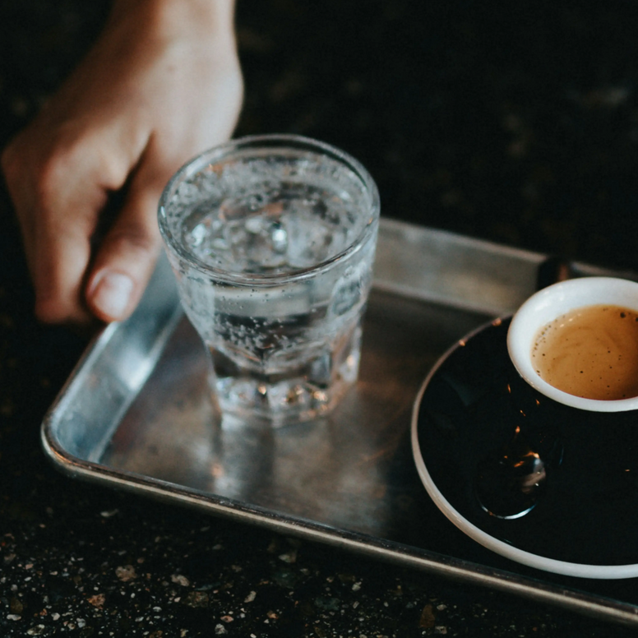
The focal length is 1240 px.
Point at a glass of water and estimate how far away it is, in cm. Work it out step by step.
Location: (273, 269)
Endpoints: (261, 136), (290, 421)
Apparent size = sqrt((290 - 261)^2 + (421 - 136)^2) = 286 px
True size: about 10.3 cm
Distance = focal length * true size / apparent size = 1240 * 10.3 / 286 = 44.7 cm
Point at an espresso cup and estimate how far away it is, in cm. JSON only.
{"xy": [601, 297], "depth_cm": 41.4}
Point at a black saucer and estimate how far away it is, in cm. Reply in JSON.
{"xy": [591, 463], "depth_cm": 37.2}
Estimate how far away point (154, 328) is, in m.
0.468
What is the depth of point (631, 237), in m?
0.535
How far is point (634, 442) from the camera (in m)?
0.372
